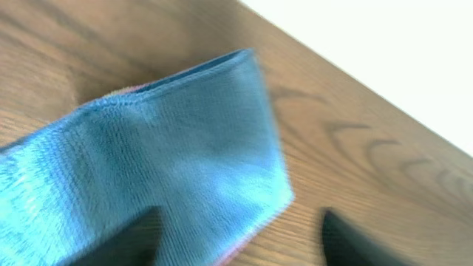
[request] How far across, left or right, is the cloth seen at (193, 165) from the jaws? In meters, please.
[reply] 0.025 m to the left
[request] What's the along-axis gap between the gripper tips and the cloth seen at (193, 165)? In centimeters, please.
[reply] ~4.5 cm
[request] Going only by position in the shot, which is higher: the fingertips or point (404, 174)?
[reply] point (404, 174)
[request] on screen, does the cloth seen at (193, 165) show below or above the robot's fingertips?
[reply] above
